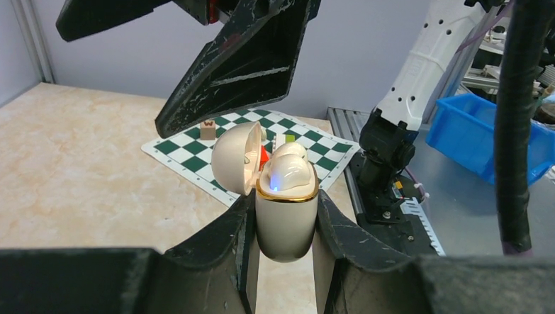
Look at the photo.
Estimate how far from the lens the spot at (307, 97) is. A rough figure will do. 823 millimetres
The spot at (384, 193): how much farther than the spot at (224, 247)? A rough figure will do. 486 millimetres
Give me the range from the camera to the spot at (115, 290). A rough figure will do. 32 millimetres
